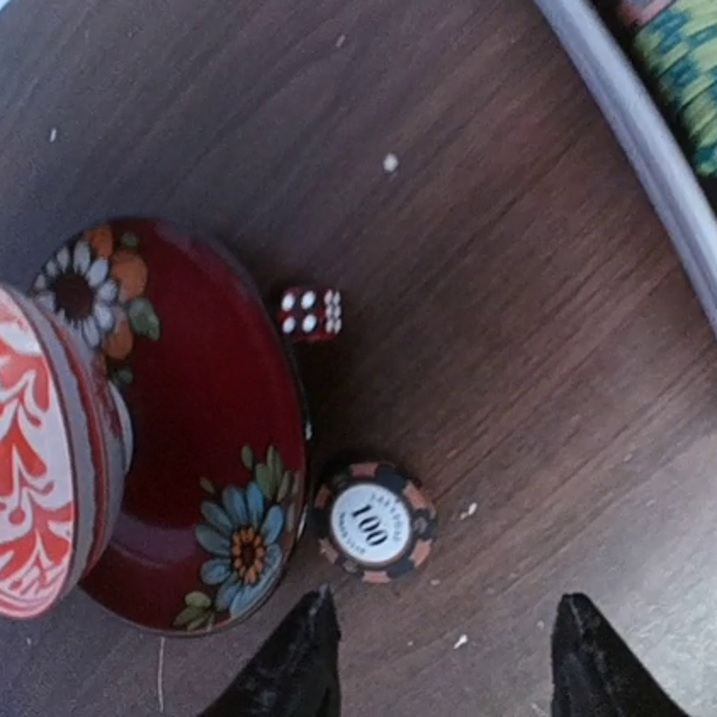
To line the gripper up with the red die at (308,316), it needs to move 41 millimetres left.
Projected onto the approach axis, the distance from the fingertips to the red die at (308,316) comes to 92 millimetres.
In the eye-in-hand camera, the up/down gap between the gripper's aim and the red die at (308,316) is 19 millimetres up.
